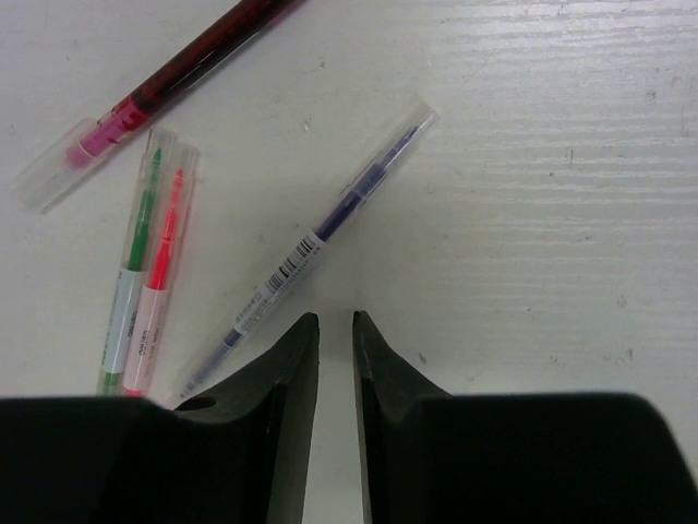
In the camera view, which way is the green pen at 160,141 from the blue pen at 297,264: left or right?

left

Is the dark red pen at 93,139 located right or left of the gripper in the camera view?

left

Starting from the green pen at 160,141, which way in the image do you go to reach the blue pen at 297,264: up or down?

down

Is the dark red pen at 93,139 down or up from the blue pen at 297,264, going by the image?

up

